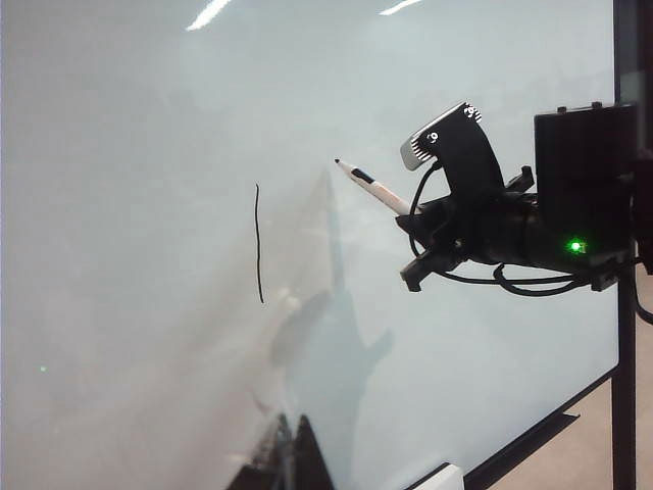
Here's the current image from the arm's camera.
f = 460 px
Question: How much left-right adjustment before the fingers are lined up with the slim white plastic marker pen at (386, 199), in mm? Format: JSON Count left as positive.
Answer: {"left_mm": -58}

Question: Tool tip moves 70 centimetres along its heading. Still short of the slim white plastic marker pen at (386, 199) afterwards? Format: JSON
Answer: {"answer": false}

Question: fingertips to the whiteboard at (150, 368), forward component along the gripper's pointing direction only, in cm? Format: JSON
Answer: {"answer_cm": 27.6}

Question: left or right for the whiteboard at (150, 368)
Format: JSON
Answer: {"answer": "left"}

